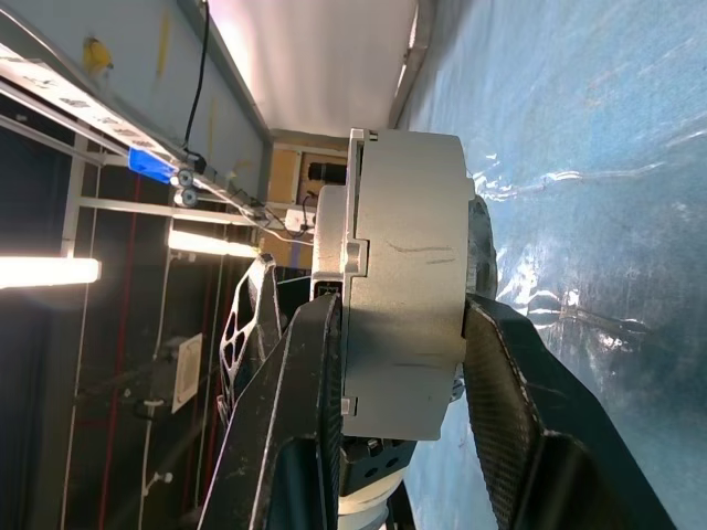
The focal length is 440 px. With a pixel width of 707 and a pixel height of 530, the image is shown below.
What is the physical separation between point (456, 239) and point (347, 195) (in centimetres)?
2.6

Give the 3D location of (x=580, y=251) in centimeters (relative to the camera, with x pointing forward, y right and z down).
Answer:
(18.7, 10.1, -0.7)

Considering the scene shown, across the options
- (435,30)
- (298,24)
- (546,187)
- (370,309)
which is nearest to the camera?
(370,309)

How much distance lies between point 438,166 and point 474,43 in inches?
15.05

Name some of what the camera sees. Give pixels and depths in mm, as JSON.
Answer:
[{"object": "motor housing", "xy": [403, 320], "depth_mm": 91}]

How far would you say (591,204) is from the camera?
183mm

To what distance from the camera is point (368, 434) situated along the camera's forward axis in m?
0.10

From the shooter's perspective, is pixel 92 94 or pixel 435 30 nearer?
pixel 92 94

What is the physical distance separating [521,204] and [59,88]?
1.509 ft

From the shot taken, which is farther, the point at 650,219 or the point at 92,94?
the point at 92,94

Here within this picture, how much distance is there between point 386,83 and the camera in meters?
0.92

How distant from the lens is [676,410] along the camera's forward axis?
0.413 ft

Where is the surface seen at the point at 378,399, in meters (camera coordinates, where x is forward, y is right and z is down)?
(0.099, 0.007, 0.030)

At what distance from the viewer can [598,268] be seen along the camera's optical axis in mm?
172

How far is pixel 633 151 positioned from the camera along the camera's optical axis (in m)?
0.16

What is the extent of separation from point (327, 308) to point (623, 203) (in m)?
0.14

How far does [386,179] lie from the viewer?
97 millimetres

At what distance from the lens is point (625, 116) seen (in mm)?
167
